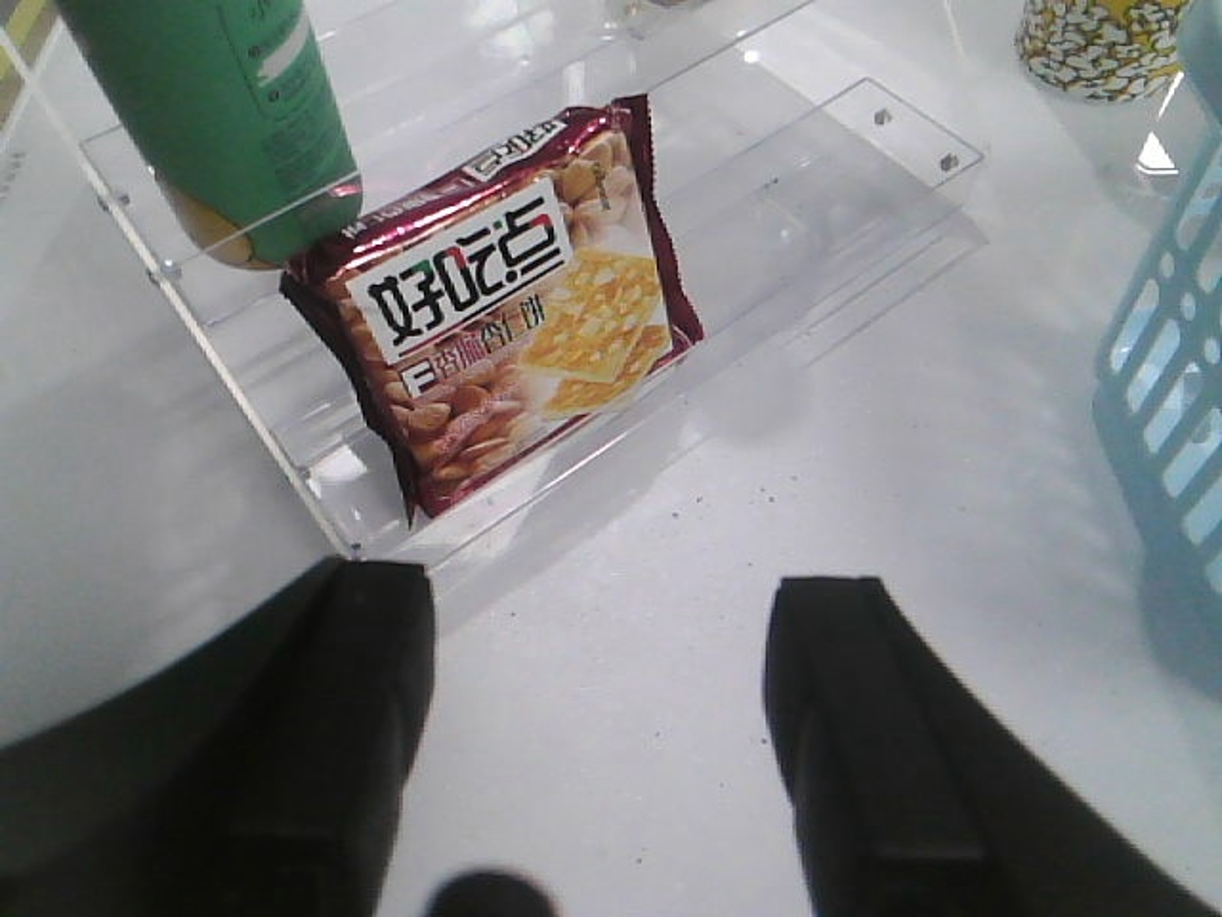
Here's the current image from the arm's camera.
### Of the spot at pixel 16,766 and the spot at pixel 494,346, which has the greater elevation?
the spot at pixel 16,766

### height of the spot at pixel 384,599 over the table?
around 25.1 centimeters

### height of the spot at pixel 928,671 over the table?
around 25.7 centimeters

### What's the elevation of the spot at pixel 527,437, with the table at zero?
around 3.3 centimeters

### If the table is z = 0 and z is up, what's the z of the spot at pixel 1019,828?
around 27.1 centimeters

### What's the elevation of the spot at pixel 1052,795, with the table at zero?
around 26.9 centimeters

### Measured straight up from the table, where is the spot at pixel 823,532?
around 0.0 centimeters

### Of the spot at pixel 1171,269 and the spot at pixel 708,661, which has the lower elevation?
the spot at pixel 708,661

